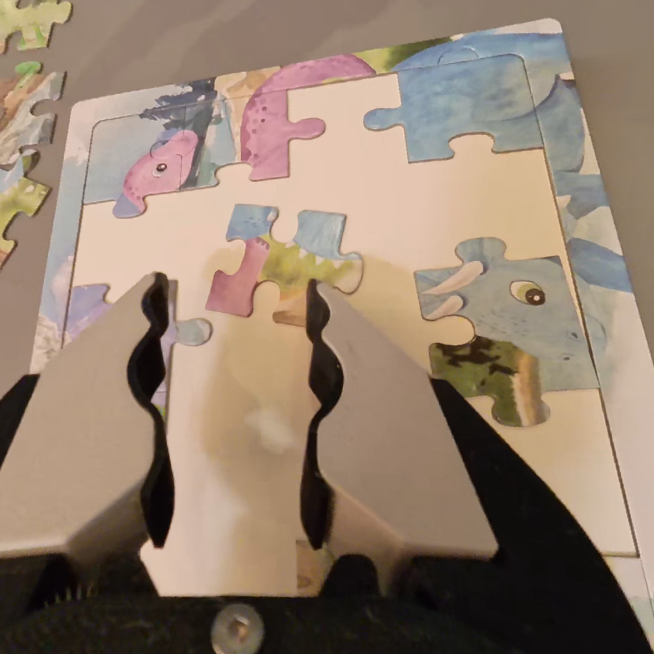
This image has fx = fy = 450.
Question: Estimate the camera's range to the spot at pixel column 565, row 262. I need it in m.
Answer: 0.168 m

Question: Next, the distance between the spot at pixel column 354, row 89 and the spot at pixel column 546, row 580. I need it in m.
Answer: 0.188 m

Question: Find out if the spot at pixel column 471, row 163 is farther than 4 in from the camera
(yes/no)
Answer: Yes

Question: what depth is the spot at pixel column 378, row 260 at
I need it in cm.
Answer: 17.1 cm

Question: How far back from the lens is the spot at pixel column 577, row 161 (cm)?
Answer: 17.9 cm

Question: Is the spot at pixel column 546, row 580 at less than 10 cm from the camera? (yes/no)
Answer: Yes

